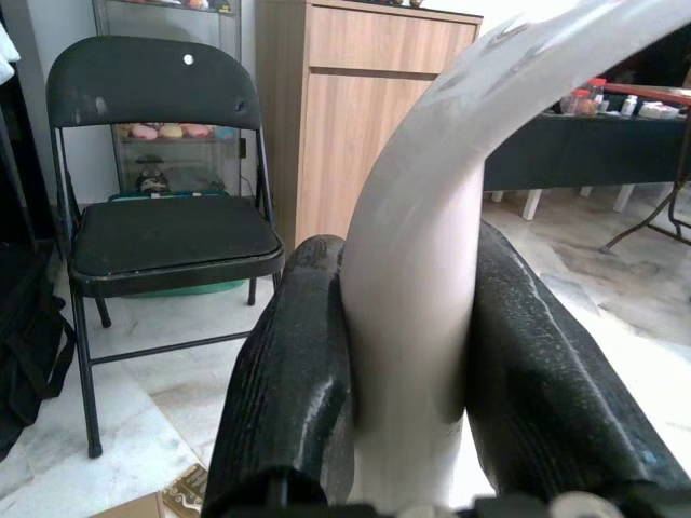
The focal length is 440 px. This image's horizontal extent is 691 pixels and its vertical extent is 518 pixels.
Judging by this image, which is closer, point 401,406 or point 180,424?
point 401,406

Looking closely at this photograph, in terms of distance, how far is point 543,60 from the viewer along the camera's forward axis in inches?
2.67

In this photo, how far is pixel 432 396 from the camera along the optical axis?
0.231ft

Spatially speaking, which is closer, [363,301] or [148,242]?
[363,301]

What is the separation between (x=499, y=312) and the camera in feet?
0.200

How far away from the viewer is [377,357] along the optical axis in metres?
0.070

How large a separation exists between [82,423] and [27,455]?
0.324 ft

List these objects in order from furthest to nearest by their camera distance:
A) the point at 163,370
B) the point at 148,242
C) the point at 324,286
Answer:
the point at 163,370 → the point at 148,242 → the point at 324,286

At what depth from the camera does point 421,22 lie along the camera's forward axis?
4.092 ft

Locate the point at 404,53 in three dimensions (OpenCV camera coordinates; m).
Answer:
(0.159, -0.592, 1.270)

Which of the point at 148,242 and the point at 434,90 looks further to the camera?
the point at 148,242

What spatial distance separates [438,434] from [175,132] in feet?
4.654

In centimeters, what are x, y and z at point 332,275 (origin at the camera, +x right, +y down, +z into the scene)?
(-0.3, 0.3, 6.3)

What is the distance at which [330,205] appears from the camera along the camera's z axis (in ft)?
4.546

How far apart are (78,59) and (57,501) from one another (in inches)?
32.58

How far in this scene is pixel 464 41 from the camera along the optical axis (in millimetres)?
1333

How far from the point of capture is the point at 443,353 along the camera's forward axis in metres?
0.069

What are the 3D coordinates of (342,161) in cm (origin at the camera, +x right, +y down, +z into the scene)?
(-2.4, -28.6, 133.6)

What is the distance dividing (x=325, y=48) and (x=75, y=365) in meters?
1.030

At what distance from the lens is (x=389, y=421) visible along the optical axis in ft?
0.233

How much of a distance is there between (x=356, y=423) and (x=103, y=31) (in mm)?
1385

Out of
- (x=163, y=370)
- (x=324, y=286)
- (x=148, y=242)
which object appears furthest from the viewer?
(x=163, y=370)

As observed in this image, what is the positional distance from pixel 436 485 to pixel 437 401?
0.052 ft
